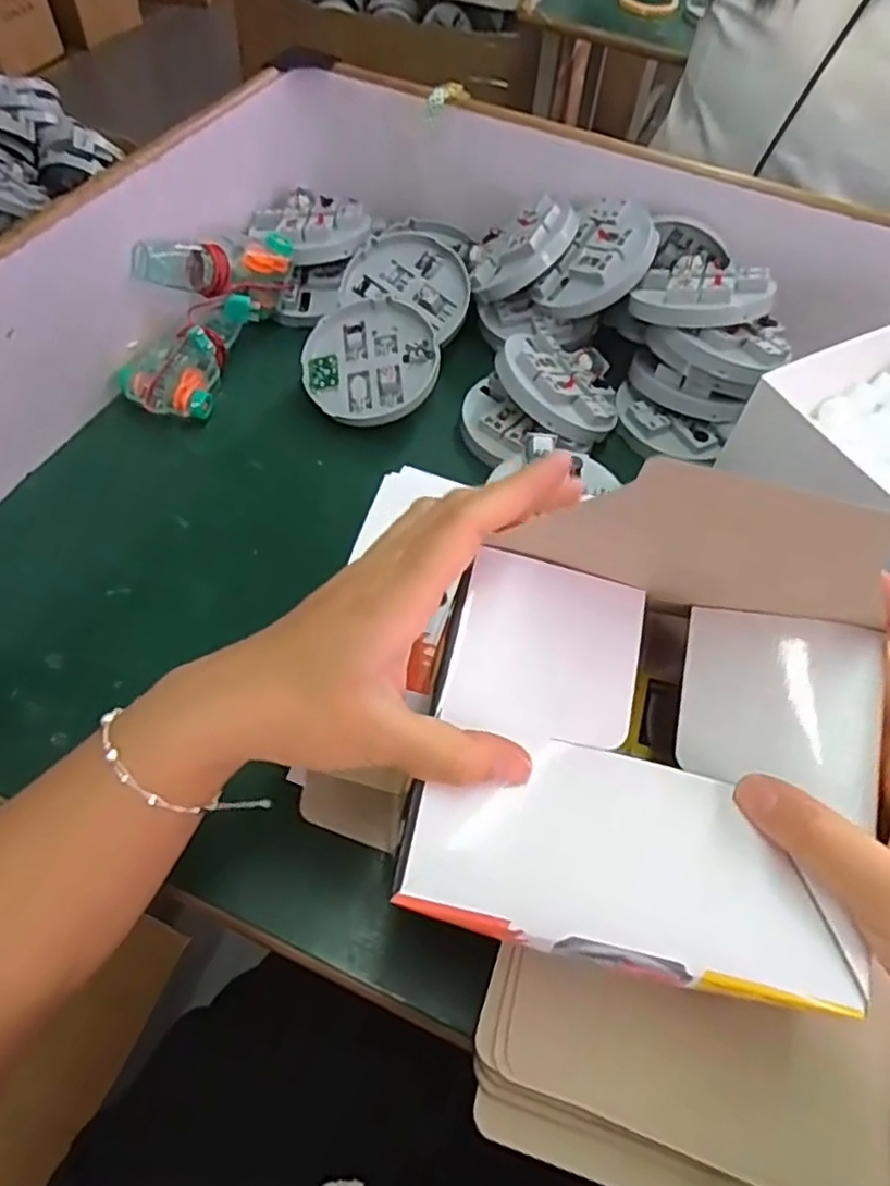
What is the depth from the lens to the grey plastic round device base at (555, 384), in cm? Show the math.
Edge pixels: (504, 391), (614, 391)
Physical size parallel to the image plane ≈ 8.4 cm
Size in the image = 614 − 504 = 110 px
Focal length ≈ 710 px
Distance = focal length × physical size / size in the image = 710 × 8.4 / 110 = 54.2 cm
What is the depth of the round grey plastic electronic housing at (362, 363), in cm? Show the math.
Edge pixels: (300, 363), (440, 363)
Physical size parallel to the image plane ≈ 10.9 cm
Size in the image = 440 − 300 = 140 px
Distance = focal length × physical size / size in the image = 710 × 10.9 / 140 = 55.3 cm
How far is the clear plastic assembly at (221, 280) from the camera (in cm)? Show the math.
Edge pixels: (132, 276), (293, 266)
Physical size parallel to the image plane ≈ 12.3 cm
Size in the image = √((293 − 132)² + (276 − 266)²) = 161 px
Distance = focal length × physical size / size in the image = 710 × 12.3 / 161 = 54.2 cm
